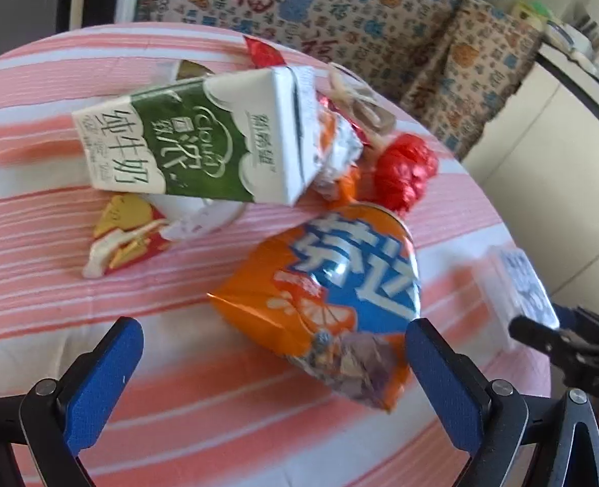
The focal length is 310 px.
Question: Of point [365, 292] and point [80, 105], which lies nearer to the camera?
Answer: Point [365, 292]

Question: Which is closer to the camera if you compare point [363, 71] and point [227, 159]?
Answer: Point [227, 159]

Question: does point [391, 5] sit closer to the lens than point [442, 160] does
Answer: Nope

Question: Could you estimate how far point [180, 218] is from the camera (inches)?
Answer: 4.6 in

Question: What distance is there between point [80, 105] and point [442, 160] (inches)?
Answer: 16.3 in

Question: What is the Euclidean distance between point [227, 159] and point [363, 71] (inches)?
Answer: 39.8 in

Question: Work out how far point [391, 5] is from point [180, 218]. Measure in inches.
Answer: 39.0 in

